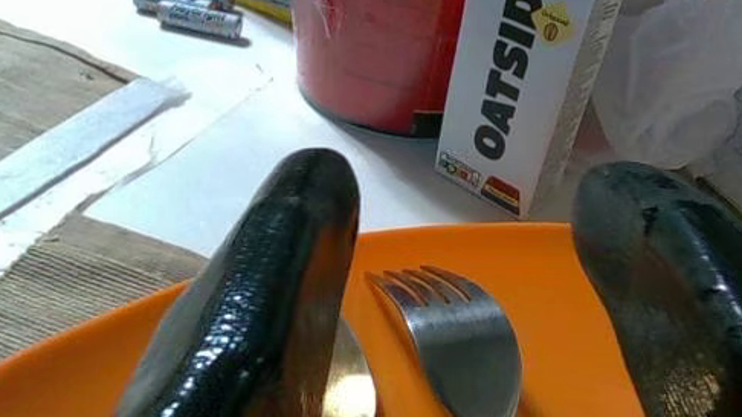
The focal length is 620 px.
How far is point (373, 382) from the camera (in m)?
0.148
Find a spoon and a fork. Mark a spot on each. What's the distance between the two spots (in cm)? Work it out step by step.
Spoon: pixel (339, 399), depth: about 13.9 cm
Fork: pixel (460, 353), depth: about 14.9 cm
Difference across the image: about 2.9 cm
Depth difference = 14.9 - 13.9 = 1.0 cm
Distance = sqrt(difference across the image^2 + depth difference^2) = sqrt(2.9^2 + 1.0^2) = 3.1 cm
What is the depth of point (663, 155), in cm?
25.3
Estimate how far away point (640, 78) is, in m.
0.230
